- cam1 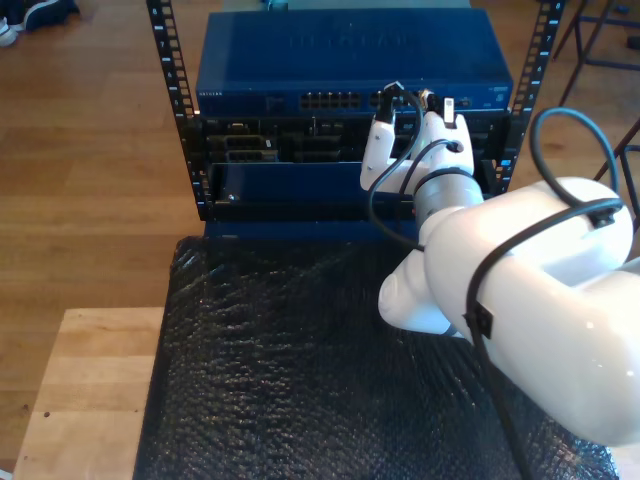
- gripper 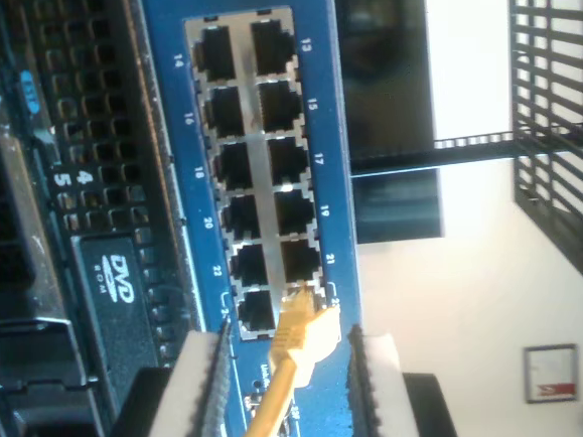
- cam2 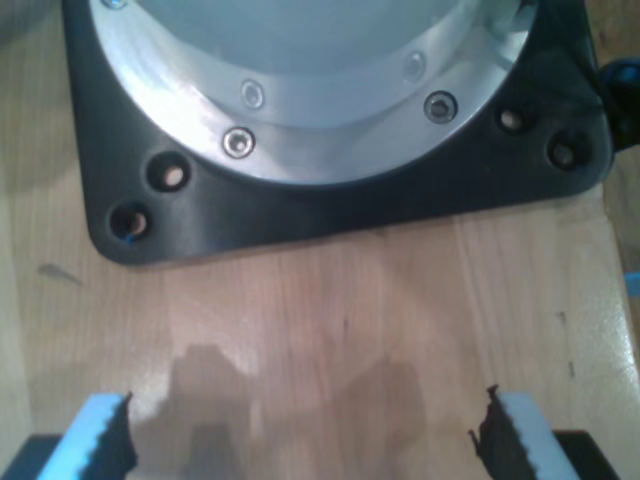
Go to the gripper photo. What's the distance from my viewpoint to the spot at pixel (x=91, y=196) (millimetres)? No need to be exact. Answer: 150 mm.
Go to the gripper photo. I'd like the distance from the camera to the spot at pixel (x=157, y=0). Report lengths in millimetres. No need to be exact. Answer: 142 mm.
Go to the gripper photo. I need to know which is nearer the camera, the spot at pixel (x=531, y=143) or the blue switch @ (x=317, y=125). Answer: The blue switch @ (x=317, y=125).
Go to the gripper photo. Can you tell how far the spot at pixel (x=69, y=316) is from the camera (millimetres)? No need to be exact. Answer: 160 mm.
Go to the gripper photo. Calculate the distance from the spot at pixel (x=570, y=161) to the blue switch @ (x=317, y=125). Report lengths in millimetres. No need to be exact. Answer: 334 mm.
